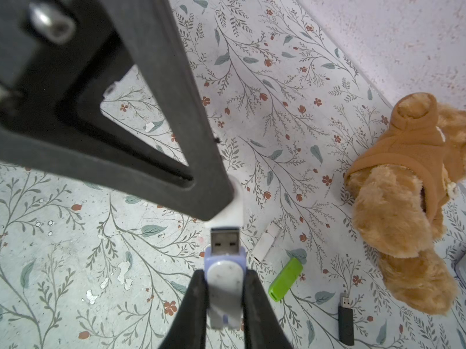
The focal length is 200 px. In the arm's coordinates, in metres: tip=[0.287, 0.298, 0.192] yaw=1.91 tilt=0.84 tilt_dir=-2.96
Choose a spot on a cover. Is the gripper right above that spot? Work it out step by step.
Cover: at (236, 206)
Spot straight below the gripper: (226, 282)
Gap right in the image ≈ 0.000 m
Gap up in the image ≈ 0.029 m
Image right, in the arm's axes = (cos(yaw), sin(yaw)) = (cos(1.91), sin(1.91)) = (-0.333, 0.943)
Image up, in the arm's axes = (-sin(yaw), cos(yaw)) = (-0.943, -0.333)
Move = gap right × image right + gap up × image up = 0.000 × (-0.333, 0.943) + 0.029 × (-0.943, -0.333) = (-0.027, -0.010) m
New position = tip + move = (0.287, 0.298) + (-0.027, -0.010) = (0.260, 0.288) m
Length of the move = √((-0.027)² + (-0.010)²) = 0.029 m
Lined up (within 0.02 m)? 0.029 ≥ 0.02, so no
